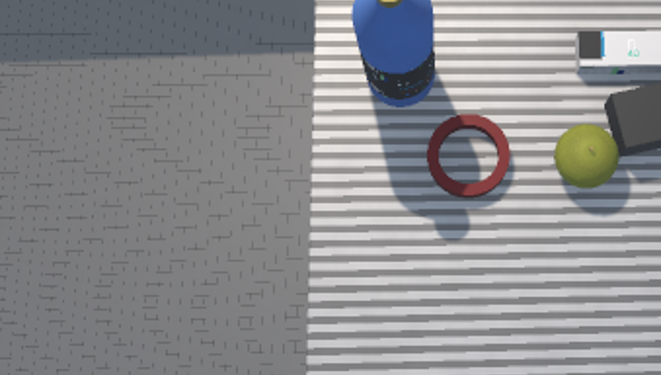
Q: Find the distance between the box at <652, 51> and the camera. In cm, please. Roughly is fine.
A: Looks like 127 cm.
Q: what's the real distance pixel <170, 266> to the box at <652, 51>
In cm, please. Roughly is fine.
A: I'd say 110 cm.
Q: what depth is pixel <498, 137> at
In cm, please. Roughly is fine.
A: Roughly 129 cm.
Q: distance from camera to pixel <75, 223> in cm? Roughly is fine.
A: Somewhere near 209 cm.
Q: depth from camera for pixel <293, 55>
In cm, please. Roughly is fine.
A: Close to 210 cm.
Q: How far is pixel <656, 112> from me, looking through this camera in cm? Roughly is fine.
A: Around 124 cm.
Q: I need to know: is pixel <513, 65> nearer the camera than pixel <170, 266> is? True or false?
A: true
